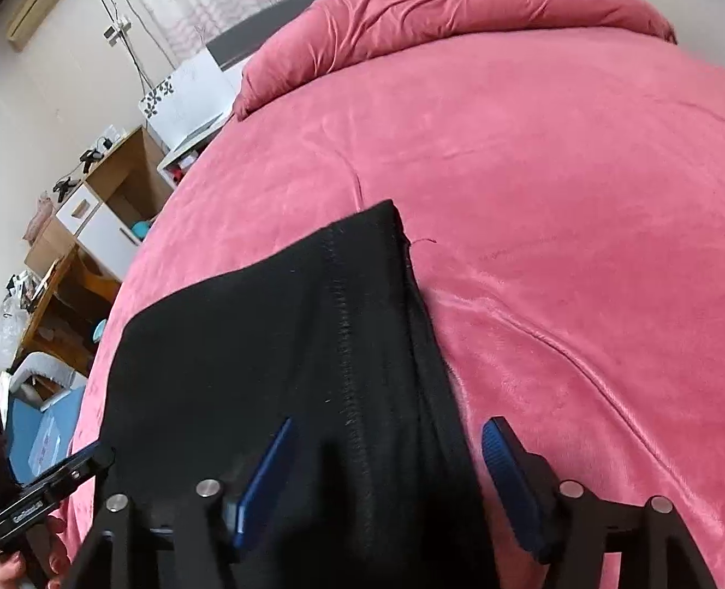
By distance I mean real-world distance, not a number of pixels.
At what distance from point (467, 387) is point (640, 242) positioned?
172 mm

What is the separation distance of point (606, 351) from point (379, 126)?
1.347ft

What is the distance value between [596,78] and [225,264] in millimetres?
621

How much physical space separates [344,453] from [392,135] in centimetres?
38.5

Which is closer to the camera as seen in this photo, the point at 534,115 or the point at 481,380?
the point at 481,380

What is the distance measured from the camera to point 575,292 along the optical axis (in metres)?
0.183

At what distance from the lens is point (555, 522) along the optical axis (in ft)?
0.178

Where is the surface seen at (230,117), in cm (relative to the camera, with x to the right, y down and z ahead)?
(-57.7, -77.9, 123.7)

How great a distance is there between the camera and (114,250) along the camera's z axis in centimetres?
133.1

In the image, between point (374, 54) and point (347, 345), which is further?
point (374, 54)

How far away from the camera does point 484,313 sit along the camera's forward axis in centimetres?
20.1

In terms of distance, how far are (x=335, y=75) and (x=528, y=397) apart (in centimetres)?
101.4

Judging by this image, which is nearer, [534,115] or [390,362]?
[390,362]

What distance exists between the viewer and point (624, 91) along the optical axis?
1.051 ft

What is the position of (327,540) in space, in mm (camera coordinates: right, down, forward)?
(-17, 105, 116)

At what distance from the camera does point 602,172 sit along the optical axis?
235 millimetres

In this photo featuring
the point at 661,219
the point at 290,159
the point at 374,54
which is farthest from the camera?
the point at 374,54

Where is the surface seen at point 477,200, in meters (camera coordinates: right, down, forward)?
(0.095, -0.081, 0.266)

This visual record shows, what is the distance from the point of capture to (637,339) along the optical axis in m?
0.146

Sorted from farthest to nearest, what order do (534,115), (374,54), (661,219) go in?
1. (374,54)
2. (534,115)
3. (661,219)

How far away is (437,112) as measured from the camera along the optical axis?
16.14 inches

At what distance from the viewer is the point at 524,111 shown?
1.126 feet

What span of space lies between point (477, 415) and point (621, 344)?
97 mm
